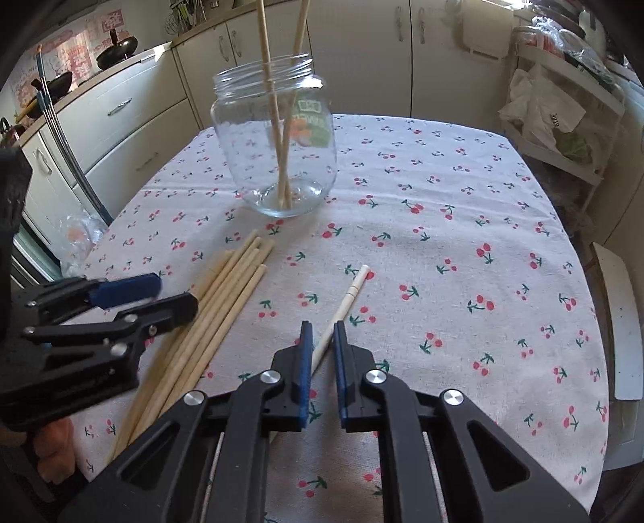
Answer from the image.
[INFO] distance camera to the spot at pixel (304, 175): 169 mm
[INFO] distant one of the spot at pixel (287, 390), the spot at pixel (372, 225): the spot at pixel (372, 225)
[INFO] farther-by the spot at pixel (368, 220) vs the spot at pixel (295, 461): 87 mm
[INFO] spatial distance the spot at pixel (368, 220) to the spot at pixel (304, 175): 57 mm
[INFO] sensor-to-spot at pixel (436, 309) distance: 130 mm
